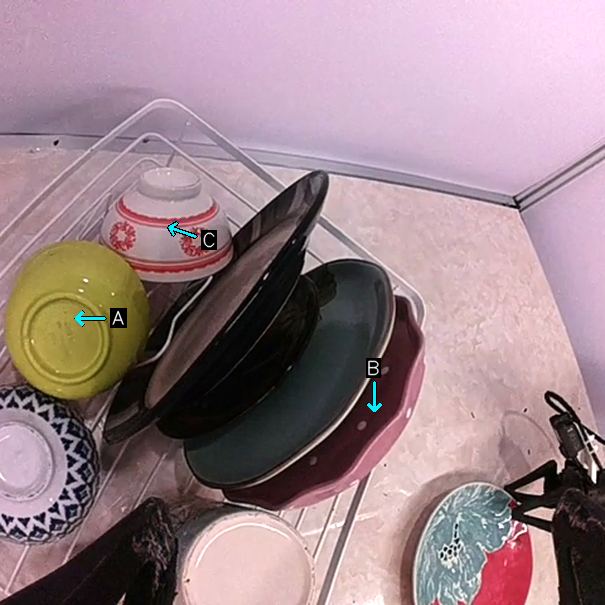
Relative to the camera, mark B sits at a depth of 0.251 m.
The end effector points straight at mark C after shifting 0.133 m to the left and 0.006 m up.
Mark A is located 0.229 m from the end effector's fingertips.
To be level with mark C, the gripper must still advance 0.226 m.
